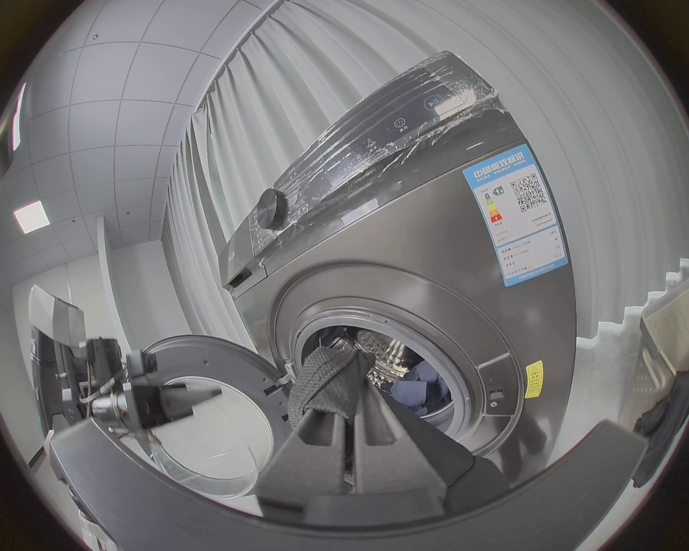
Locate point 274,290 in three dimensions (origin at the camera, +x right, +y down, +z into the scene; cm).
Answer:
(-12.2, 2.6, 31.0)

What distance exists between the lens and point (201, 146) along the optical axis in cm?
119.2

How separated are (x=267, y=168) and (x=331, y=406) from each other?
1.220 metres

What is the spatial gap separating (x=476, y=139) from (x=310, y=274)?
0.828ft

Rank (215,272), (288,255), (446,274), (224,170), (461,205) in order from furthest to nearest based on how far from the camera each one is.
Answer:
(215,272) > (224,170) > (288,255) > (446,274) > (461,205)

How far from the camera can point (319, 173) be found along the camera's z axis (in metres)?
0.200

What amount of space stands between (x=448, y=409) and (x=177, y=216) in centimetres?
275.8

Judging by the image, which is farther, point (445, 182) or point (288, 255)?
point (288, 255)

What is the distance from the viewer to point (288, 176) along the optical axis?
23.4 centimetres

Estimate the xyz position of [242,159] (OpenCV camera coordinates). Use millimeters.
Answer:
(-706, -797, 1049)

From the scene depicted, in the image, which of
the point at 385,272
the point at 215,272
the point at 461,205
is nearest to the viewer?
the point at 461,205

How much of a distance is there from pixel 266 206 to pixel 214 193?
4.711 ft

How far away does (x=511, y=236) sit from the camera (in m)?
0.125

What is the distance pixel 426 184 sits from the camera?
0.151m

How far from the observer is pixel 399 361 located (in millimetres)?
610

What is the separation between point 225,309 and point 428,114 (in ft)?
6.006

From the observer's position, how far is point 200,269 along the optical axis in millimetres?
1471

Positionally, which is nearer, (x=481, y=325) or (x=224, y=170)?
(x=481, y=325)

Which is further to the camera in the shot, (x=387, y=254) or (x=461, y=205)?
(x=387, y=254)

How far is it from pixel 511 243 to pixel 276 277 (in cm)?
30.9

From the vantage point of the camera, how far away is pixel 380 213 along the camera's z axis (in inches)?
7.14

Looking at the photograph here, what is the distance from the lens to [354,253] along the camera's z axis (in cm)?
21.0

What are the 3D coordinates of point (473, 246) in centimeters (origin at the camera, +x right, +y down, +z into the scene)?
(11.3, -2.6, 14.5)
